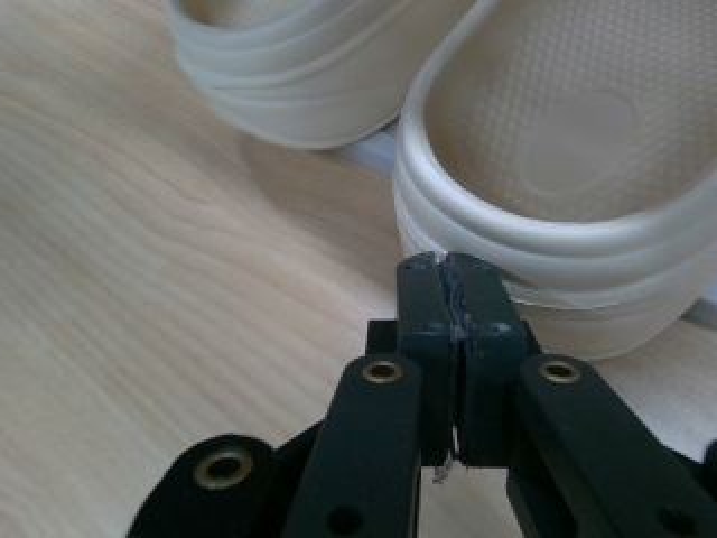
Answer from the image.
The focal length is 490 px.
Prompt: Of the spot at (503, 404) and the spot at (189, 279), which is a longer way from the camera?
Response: the spot at (189, 279)

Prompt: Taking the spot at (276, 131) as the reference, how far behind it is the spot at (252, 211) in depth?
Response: 1.0 inches

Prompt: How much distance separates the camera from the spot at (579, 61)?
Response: 5.2 inches

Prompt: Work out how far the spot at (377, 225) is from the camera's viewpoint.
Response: 7.0 inches

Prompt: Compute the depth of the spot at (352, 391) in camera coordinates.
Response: 2.6 inches

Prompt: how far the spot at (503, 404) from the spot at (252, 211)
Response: 5.7 inches

